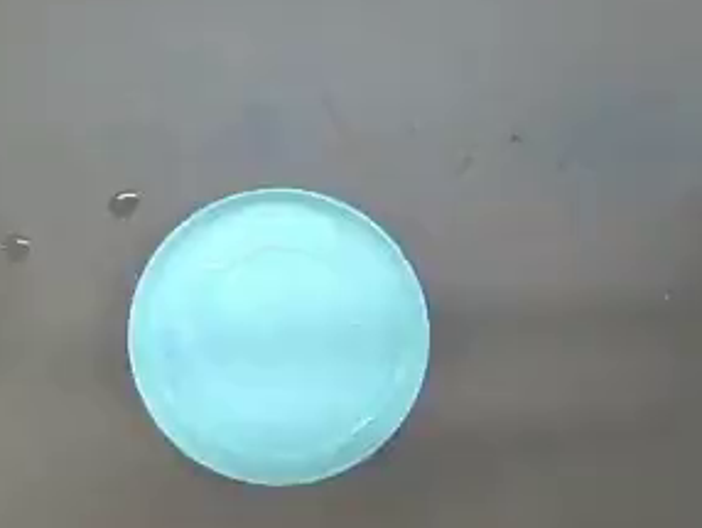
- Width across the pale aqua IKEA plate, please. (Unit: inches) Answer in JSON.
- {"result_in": 7.3}
